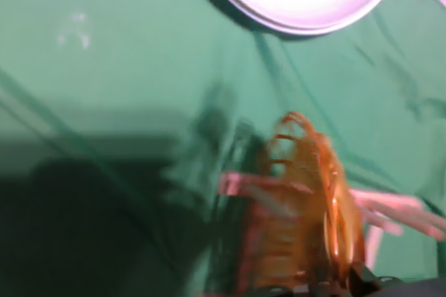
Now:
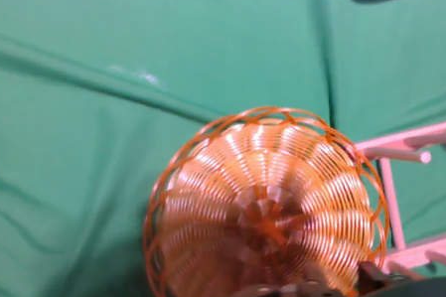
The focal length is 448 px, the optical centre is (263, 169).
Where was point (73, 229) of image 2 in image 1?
out of view
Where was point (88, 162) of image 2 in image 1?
out of view
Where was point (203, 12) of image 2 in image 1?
out of view
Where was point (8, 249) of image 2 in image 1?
out of view
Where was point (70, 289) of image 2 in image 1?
out of view
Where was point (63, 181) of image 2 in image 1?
out of view
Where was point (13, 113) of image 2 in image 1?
out of view
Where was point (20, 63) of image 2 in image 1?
out of view
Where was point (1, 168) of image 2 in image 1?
out of view
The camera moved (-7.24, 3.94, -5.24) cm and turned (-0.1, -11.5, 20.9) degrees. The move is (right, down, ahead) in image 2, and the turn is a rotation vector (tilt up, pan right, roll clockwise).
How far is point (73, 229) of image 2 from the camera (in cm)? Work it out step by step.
Match in image 1: out of view, so can't triangulate
Depth by eye ≈ 37.9 cm
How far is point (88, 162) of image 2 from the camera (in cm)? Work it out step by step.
Match in image 1: out of view, so can't triangulate
Depth by eye ≈ 37.8 cm
